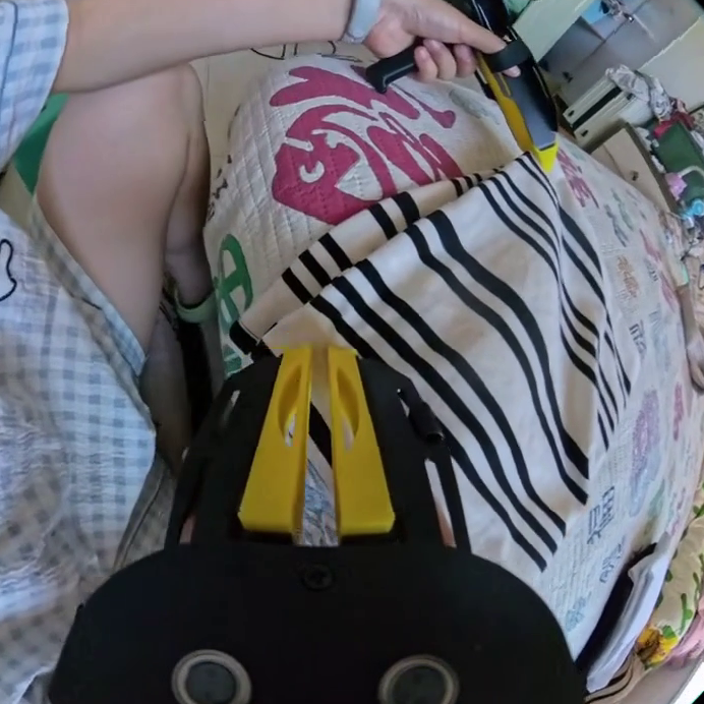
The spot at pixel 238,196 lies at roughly 182 millimeters from the camera.
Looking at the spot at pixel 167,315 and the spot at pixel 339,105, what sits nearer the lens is the spot at pixel 339,105.
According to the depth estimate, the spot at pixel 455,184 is 174 millimeters from the camera.
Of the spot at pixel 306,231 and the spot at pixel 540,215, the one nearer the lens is the spot at pixel 306,231.
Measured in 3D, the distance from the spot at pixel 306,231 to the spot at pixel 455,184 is 108 millimeters.
